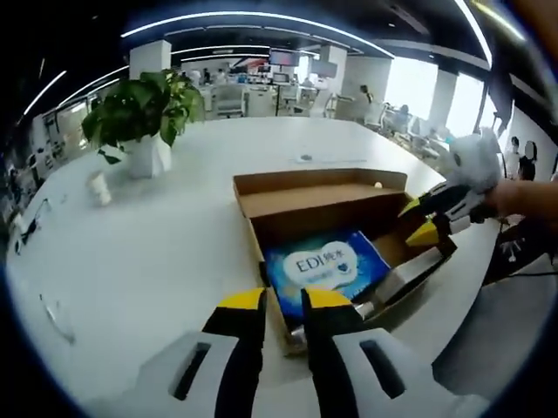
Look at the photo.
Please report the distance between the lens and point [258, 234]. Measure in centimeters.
22.7 centimeters
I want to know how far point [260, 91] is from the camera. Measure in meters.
2.553 meters
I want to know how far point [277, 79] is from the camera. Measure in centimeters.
274.0 centimeters
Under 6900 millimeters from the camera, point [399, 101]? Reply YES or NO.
YES
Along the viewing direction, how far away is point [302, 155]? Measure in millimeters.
576 millimeters
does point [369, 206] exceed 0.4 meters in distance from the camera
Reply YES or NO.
NO
